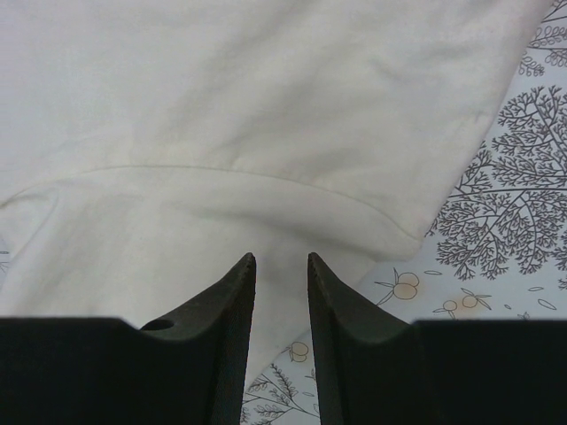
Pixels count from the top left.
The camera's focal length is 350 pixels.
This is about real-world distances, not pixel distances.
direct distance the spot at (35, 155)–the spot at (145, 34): 0.09 metres
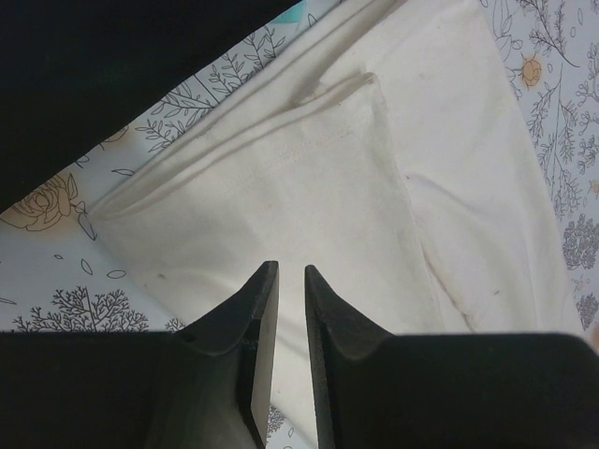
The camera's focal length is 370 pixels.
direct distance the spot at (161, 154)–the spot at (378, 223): 0.13 metres
